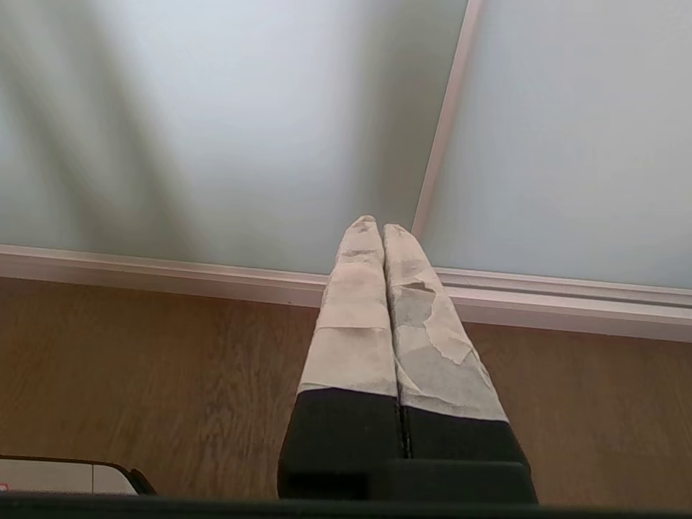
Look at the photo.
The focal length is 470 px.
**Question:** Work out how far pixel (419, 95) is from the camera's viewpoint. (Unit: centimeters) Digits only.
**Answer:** 52.1

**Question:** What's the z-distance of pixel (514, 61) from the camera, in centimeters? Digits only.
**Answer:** 48.5

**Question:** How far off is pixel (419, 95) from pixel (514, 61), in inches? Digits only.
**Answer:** 4.0

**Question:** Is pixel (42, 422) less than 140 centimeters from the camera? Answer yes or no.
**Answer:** Yes

